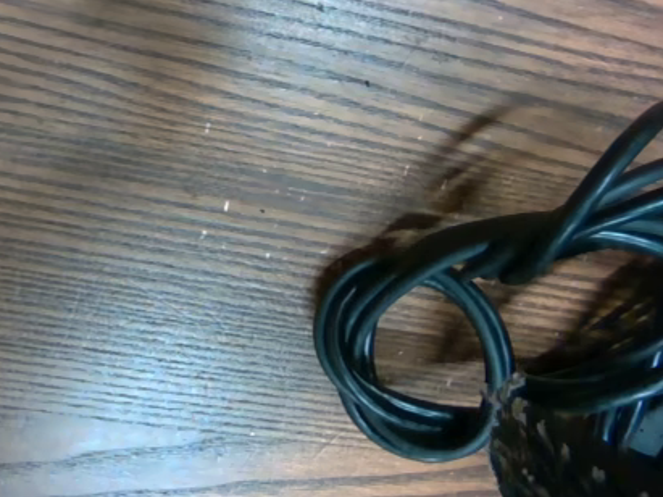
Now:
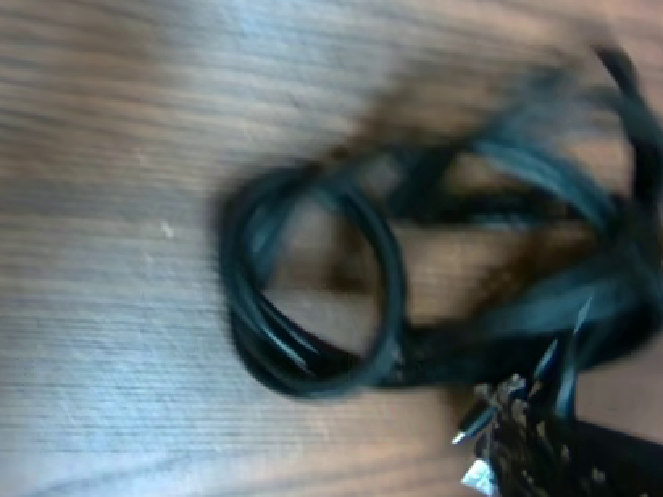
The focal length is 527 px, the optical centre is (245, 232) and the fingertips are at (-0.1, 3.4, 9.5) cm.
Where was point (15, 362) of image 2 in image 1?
[59, 322]
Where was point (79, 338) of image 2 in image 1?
[126, 304]
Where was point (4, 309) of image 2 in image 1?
[53, 268]
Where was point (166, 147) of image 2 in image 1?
[232, 117]
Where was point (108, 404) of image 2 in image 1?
[148, 375]
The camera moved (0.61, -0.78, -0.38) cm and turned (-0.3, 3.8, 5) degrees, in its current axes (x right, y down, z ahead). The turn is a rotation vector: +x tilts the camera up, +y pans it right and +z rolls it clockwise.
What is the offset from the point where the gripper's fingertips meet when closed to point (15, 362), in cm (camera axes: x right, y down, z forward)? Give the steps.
Match in image 1: (59, 322)
Lens distortion: small
Corrected for the turn = (59, 322) rotated by (0.3, -3.8, -5) degrees = (28, 339)
Shift in y = 339 - 362 = -23 px
Pixels from centre = 339 - 232 = 107 px
Depth = (focal length · move down - pixels from centre · move ahead) / shift = (527 · (-0.78) - 107 · (-0.38)) / (-23) = (-411.06 - (-40.66)) / (-23) = -370.4 / (-23) = 16.1 cm
Right of the camera = (x - centre x) · depth / focal length = (15 - 245) · 16.1 / 527 = -7.0 cm
Down from the camera = (y - centre y) · depth / focal length = (362 - 232) · 16.1 / 527 = 4.0 cm
From the fingertips = (right, down, depth) - fingertips = (-7.0, 4.0, 16.1) - (-0.1, 3.4, 9.5) = (-6.9, 0.6, 6.6) cm
Would the fingertips close on that exact spot? no
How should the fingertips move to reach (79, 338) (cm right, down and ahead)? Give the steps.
Match in image 1: (126, 304)
Lens distortion: small
Corrected for the turn = (126, 304) rotated by (0.3, -3.8, -5) degrees = (96, 314)
Shift in y = 314 - 338 = -24 px
Pixels from centre = 314 - 232 = 82 px
Depth = (focal length · move down - pixels from centre · move ahead) / shift = (527 · (-0.78) - 82 · (-0.38)) / (-24) = (-411.06 - (-31.16)) / (-24) = -379.9 / (-24) = 15.8 cm
Right of the camera = (x - centre x) · depth / focal length = (79 - 245) · 15.8 / 527 = -5.0 cm
Down from the camera = (y - centre y) · depth / focal length = (338 - 232) · 15.8 / 527 = 3.2 cm
From the fingertips = (right, down, depth) - fingertips = (-5.0, 3.2, 15.8) - (-0.1, 3.4, 9.5) = (-4.9, -0.2, 6.3) cm
Would the fingertips close on that exact spot? no
